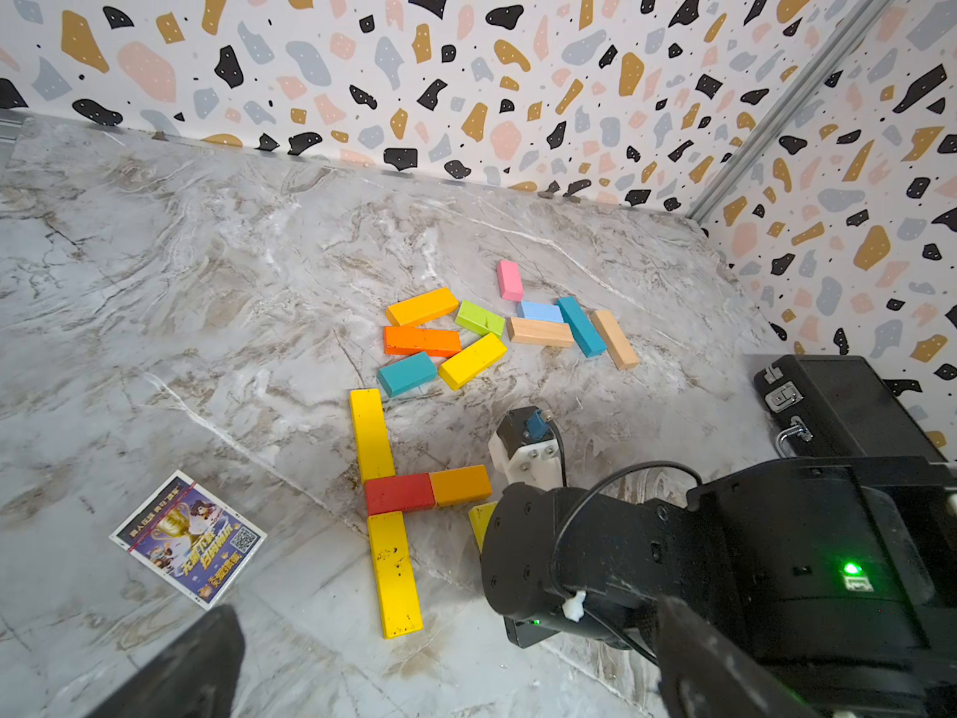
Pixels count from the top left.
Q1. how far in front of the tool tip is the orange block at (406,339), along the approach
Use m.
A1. Around 0.379 m.

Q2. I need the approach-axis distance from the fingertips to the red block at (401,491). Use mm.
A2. Around 235 mm.

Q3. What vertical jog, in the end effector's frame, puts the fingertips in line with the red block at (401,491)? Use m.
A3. Down 0.162 m.

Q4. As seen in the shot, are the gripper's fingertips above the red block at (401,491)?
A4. No.

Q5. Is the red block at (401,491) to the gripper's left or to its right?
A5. Left.

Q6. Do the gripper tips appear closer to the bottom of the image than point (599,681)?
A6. No.

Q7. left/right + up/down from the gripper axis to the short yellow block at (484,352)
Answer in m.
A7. Right 0.045 m and down 0.100 m.

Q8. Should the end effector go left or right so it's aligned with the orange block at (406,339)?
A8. Left.

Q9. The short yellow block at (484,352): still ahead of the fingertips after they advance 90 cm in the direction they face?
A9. No.

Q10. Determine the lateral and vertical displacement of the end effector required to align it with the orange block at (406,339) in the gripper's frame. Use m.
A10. Left 0.045 m and down 0.079 m.

